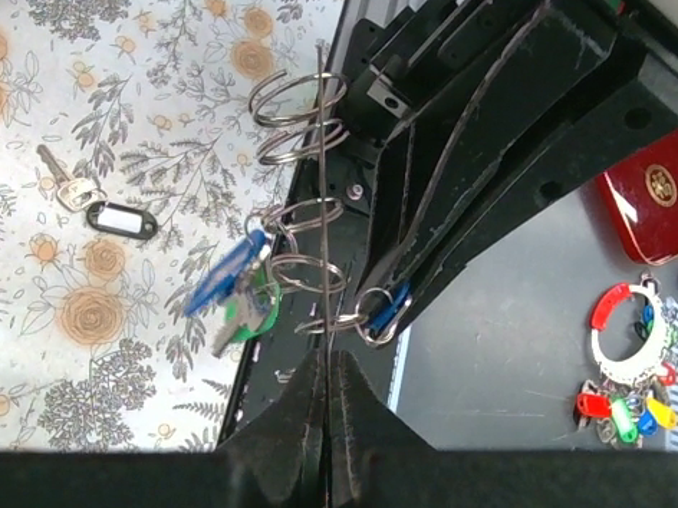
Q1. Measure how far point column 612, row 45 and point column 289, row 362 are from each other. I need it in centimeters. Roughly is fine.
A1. Around 36 cm.

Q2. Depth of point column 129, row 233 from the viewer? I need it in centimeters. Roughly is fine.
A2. Roughly 44 cm from the viewpoint.

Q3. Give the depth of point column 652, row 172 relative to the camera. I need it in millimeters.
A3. 769 mm from the camera.

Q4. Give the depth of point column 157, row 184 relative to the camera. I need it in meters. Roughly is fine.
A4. About 0.47 m.

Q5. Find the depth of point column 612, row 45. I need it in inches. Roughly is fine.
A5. Somewhere near 6 in.

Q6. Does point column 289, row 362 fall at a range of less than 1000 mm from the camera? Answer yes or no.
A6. yes

